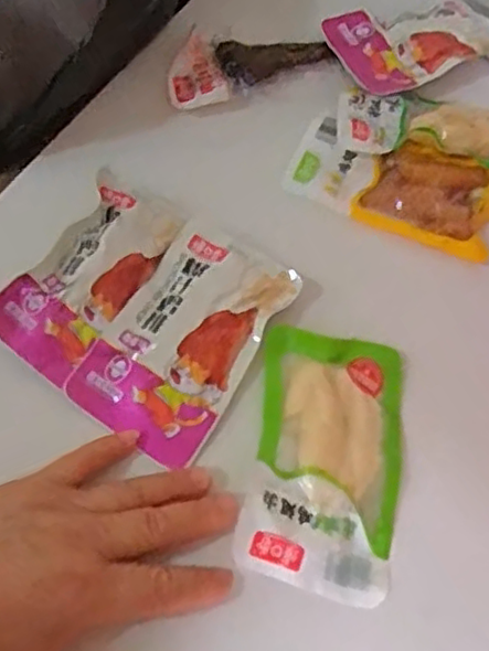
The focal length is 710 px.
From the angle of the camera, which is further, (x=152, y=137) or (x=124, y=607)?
(x=152, y=137)

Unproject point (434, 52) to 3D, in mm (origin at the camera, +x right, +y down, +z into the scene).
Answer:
(138, -199, 515)

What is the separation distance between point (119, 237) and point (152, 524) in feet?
0.539

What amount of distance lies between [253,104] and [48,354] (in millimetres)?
228

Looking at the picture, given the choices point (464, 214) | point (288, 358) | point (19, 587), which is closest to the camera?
point (19, 587)

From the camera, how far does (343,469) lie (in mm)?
387

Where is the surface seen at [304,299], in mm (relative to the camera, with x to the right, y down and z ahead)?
(36, -16, 436)

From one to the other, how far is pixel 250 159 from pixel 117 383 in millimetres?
176

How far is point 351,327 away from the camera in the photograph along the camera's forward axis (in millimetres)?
435

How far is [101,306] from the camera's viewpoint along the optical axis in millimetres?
404

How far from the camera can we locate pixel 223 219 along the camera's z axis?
0.448 m

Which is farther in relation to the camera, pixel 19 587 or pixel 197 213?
pixel 197 213

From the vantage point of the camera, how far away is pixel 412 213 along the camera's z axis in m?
0.470

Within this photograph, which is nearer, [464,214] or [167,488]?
[167,488]

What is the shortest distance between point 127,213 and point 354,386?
16.8 cm

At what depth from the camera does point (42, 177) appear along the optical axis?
0.440m

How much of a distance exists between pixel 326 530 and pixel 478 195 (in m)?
0.240

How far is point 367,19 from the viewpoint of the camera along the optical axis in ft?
1.720

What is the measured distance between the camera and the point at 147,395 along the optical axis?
40.2cm

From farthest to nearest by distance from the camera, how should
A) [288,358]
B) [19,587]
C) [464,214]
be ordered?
[464,214], [288,358], [19,587]

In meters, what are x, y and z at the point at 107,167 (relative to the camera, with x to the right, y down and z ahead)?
(-0.088, -0.101, 0.444)

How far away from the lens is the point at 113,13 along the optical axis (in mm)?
413

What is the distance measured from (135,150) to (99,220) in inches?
2.58
